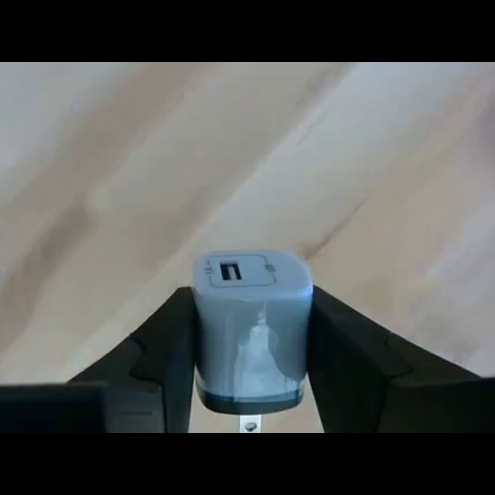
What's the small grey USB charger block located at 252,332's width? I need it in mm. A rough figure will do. It measures about 26 mm.
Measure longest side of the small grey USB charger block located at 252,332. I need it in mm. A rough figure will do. Around 43 mm, longest side.
